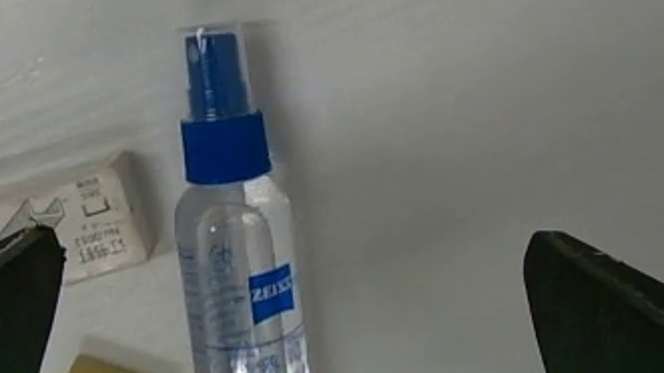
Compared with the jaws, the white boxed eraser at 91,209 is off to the left.
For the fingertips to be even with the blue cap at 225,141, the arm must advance 5.0 centimetres.
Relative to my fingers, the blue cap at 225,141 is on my left.
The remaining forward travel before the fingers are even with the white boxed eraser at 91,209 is 4.2 centimetres.
